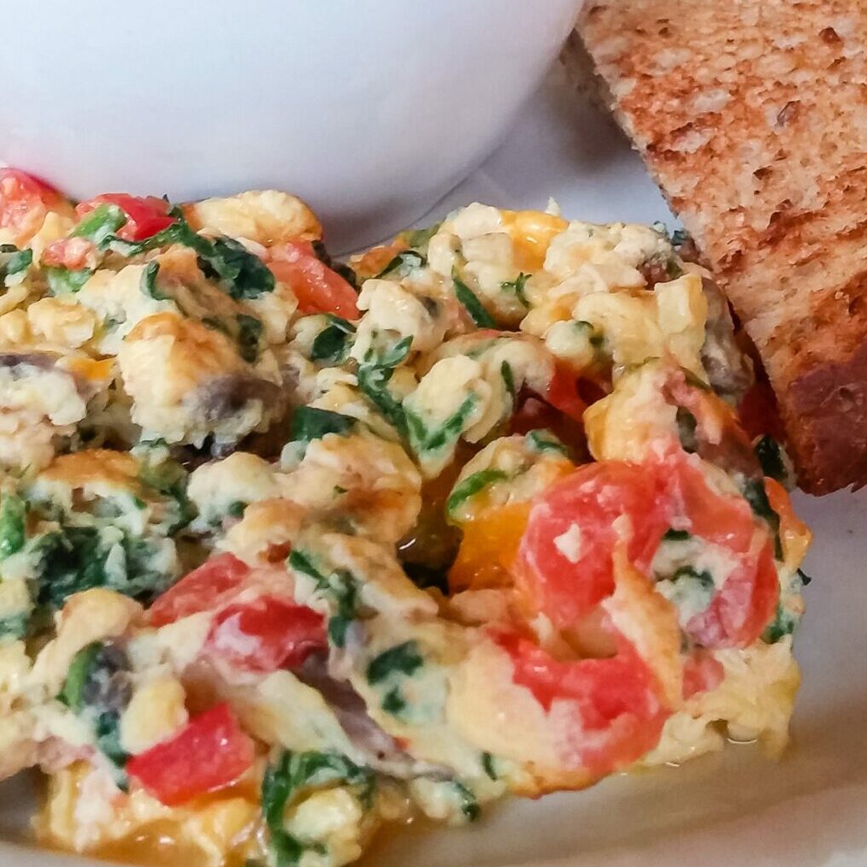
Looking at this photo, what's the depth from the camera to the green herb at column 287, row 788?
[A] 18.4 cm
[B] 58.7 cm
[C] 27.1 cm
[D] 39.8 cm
[A]
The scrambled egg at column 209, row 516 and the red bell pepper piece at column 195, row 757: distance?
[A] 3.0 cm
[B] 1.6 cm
[A]
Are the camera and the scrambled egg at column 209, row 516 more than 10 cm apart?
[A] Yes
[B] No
[A]
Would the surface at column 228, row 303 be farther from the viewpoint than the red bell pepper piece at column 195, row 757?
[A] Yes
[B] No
[A]
